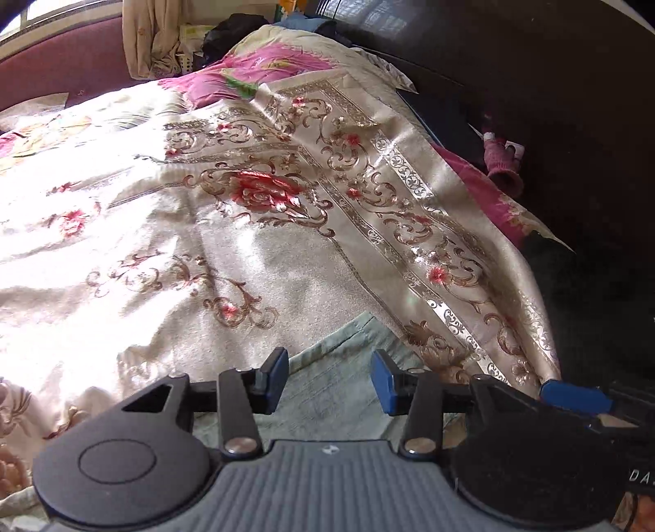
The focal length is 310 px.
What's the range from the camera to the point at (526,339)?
11.0 in
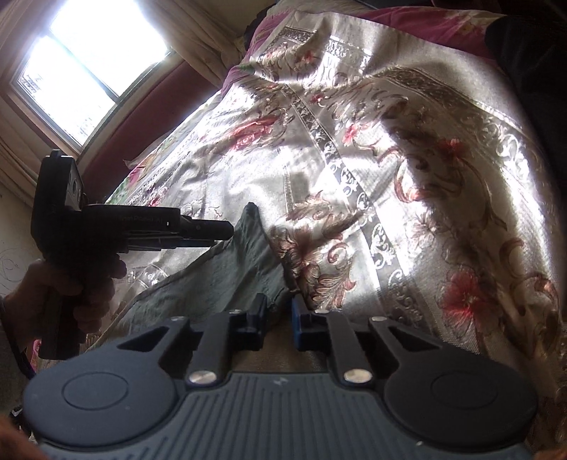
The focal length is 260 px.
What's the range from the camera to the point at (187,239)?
9.1 in
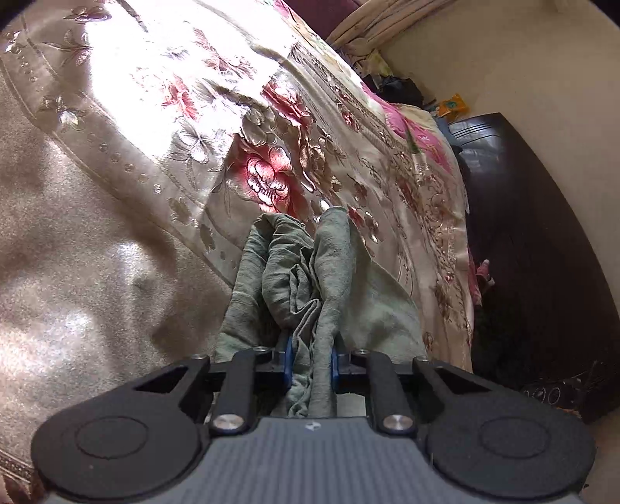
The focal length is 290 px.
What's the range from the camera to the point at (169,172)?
6.1 in
